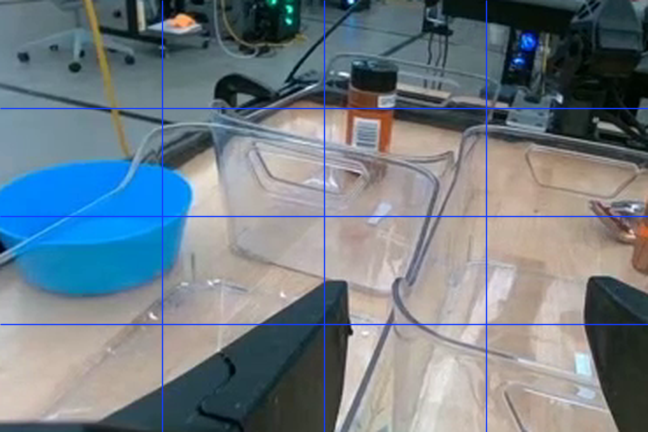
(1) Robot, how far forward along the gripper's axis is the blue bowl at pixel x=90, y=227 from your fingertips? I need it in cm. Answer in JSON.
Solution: {"answer_cm": 26.8}
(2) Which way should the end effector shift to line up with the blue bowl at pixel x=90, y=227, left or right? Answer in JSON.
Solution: {"answer": "left"}
